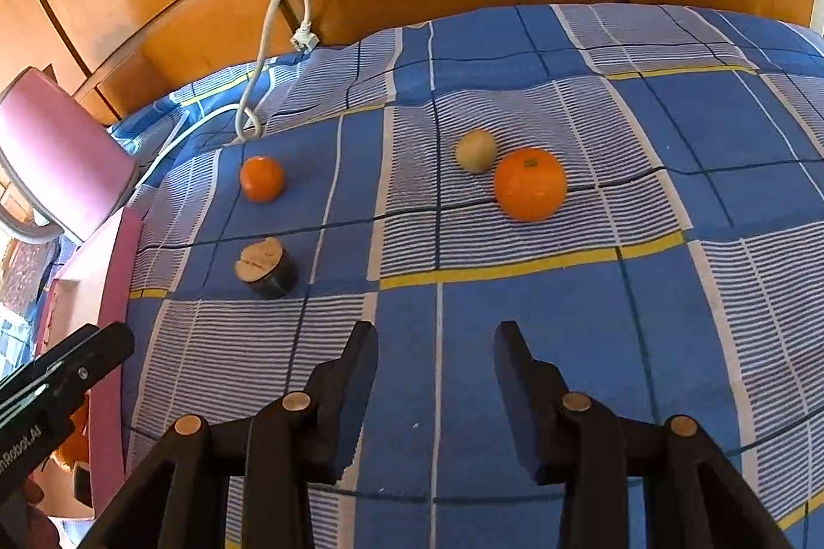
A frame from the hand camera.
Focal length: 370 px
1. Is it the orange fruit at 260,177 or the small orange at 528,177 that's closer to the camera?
The small orange
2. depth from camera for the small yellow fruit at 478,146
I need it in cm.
Around 21.8cm
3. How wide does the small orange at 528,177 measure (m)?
Around 0.038m
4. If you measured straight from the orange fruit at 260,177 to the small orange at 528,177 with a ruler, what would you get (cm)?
Around 18.9cm
